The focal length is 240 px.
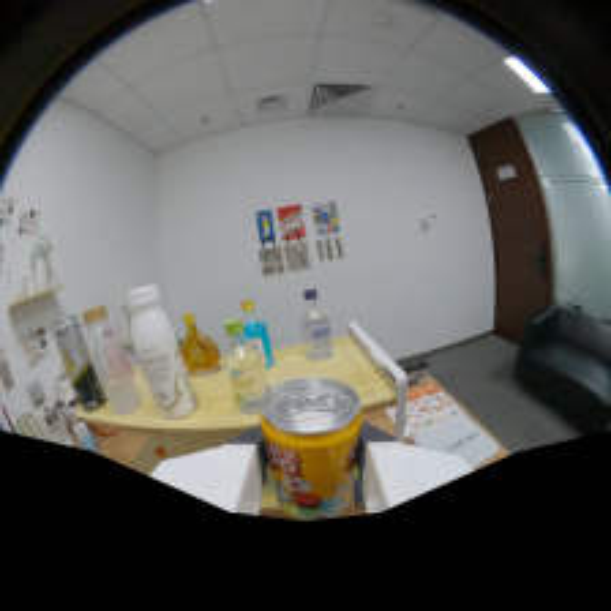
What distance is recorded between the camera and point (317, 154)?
1804 mm

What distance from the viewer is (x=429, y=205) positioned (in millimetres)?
1963

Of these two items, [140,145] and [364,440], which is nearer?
[364,440]

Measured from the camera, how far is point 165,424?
0.21 metres

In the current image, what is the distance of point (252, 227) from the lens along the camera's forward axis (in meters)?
1.90

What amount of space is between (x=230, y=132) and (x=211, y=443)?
236.0 cm

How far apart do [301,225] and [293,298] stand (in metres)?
0.63

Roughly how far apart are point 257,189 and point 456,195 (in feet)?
6.70

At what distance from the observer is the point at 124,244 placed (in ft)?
4.25

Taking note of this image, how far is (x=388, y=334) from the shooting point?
218.3cm

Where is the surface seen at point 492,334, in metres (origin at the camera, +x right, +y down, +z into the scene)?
(2.368, 0.343, 2.315)

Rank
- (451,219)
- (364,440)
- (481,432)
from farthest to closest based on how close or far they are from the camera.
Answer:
(451,219), (481,432), (364,440)

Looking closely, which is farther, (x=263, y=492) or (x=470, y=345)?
(x=470, y=345)

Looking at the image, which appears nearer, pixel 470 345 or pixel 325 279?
pixel 325 279

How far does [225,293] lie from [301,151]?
1.44m

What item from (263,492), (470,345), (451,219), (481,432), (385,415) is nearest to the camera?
(263,492)

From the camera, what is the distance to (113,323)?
1.12m

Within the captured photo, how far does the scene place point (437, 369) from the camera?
198.9 cm

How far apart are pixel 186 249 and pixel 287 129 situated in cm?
143.6

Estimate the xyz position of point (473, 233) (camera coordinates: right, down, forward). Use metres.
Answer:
(1.848, -0.817, 2.051)

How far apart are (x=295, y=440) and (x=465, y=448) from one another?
1.807ft

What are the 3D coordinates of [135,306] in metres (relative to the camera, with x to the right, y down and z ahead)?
(-0.171, 0.000, 0.194)

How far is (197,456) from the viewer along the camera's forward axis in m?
0.07
